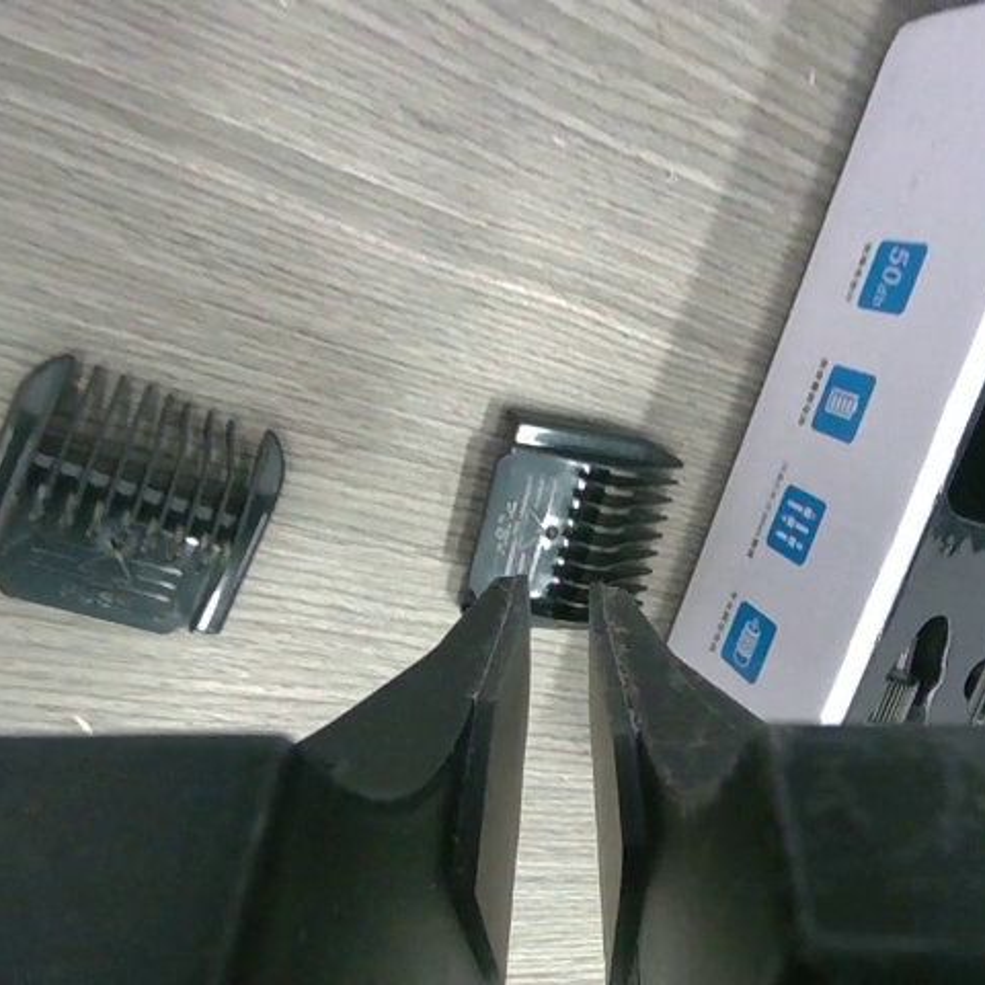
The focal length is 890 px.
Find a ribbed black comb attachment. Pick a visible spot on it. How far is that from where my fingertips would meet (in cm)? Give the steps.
Where the fingertips would meet: at (551, 603), depth ≈ 14.9 cm
Ribbed black comb attachment: at (126, 497), depth ≈ 16.4 cm
Ahead = object depth - fingertip depth = 16.4 - 14.9 = 1.5 cm
Right of the fingertips ≈ -8.0 cm
Down from the fingertips ≈ -1.8 cm
Straight-line distance = √(ahead² + right² + down²) = √(1.5² + (-8.0)² + (-1.8)²) = 8.3 cm
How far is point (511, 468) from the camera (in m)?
0.198
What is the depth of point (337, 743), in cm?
8.0
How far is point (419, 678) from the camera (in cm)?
9.9
